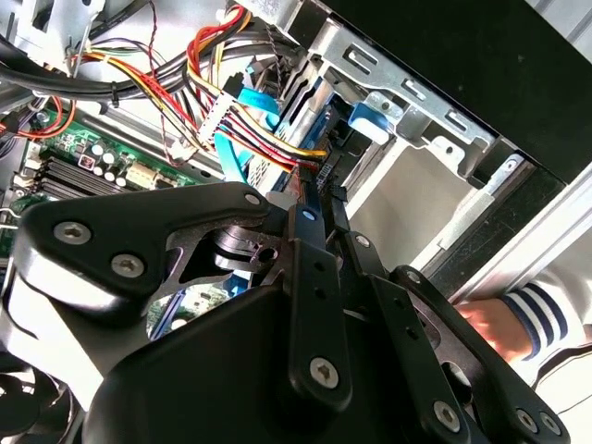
what is distance of the spot at pixel [313, 60] to the camera
Answer in cm. Leave out the unit.
21.9
what is distance of the spot at pixel [553, 276] to the camera
Answer in cm. Leave out the unit.
41.9
what is distance of the spot at pixel [110, 314] to the camera
Answer in cm. Leave out the unit.
6.8
what is distance of the spot at pixel [171, 139] to the camera
Answer in cm. Leave out the unit.
30.2
what is distance of the spot at pixel [545, 230] to the camera
Answer in cm. Leave out the unit.
38.8
what is distance of the spot at pixel [452, 18] to the camera
Answer in cm. Leave out the unit.
11.8
